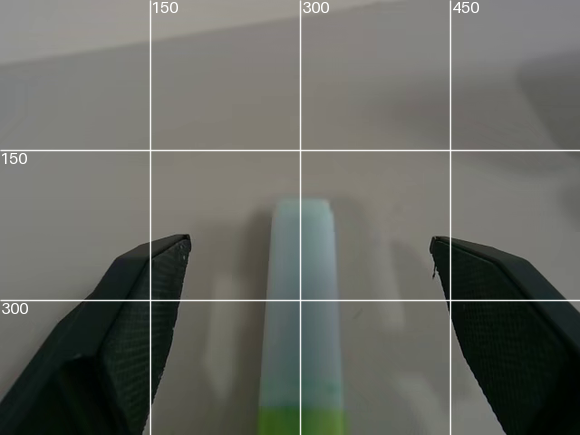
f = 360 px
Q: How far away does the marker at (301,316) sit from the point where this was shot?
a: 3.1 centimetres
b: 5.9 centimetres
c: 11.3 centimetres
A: c
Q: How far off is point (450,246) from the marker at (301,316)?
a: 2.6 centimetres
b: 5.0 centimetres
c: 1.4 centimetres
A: b
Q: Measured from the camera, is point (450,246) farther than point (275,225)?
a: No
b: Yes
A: a
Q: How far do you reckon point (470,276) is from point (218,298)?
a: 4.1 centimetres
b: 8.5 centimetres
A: b
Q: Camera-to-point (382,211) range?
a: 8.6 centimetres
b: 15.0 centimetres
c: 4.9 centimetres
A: b
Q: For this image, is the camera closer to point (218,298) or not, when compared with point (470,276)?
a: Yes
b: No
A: b
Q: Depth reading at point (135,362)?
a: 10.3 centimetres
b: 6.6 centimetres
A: b
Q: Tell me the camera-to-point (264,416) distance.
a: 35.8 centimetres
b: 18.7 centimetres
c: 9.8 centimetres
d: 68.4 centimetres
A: c
